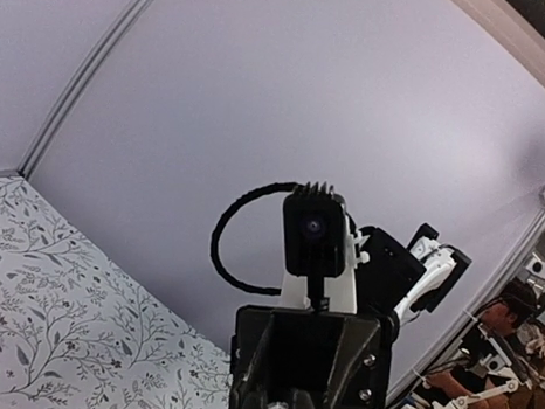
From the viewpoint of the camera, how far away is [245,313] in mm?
240

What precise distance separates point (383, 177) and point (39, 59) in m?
0.73

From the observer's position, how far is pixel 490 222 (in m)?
0.79

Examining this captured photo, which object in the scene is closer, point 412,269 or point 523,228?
point 412,269

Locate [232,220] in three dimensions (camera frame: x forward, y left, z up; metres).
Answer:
(0.827, 0.084, -0.033)

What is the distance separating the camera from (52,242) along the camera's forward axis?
67.1 centimetres

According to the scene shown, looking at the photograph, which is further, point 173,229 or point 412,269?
point 173,229

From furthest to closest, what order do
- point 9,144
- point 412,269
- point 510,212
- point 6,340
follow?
1. point 510,212
2. point 9,144
3. point 6,340
4. point 412,269

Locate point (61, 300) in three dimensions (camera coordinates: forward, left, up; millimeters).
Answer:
(557, 332, -151)

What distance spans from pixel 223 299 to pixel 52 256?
37.0 centimetres

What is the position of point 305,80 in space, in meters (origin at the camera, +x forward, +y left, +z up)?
(0.798, -0.069, 0.258)

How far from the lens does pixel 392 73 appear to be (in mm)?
786

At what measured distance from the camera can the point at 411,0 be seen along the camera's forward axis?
77.1 centimetres

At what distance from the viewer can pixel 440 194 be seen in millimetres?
797

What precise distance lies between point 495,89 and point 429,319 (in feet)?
1.76

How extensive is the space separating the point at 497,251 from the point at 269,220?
51.8cm

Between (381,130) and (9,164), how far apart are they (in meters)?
0.83

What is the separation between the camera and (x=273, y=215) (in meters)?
0.82

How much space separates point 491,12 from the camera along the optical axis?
1.88 meters

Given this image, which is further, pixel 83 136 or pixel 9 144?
pixel 83 136

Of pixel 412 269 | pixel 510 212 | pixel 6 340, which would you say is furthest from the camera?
pixel 510 212

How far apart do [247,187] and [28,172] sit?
538mm

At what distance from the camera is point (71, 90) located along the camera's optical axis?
0.81 m
